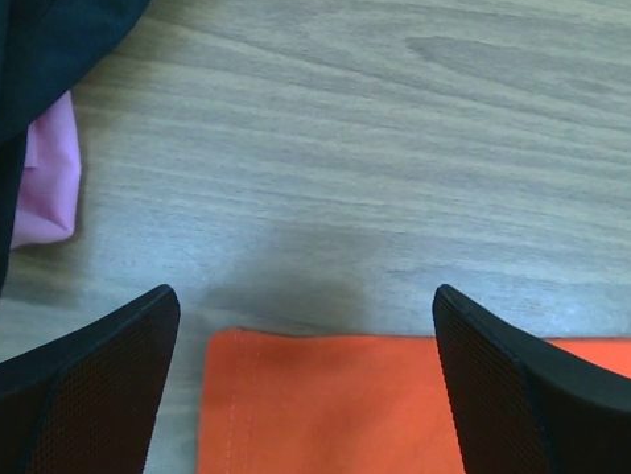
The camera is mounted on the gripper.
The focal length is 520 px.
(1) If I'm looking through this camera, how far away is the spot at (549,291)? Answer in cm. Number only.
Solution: 20.6
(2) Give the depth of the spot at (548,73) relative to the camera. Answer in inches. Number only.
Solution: 8.4
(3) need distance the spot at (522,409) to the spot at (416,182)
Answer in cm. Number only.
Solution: 13.1
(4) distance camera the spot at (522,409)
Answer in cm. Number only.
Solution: 8.4
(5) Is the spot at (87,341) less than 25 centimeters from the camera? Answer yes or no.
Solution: Yes
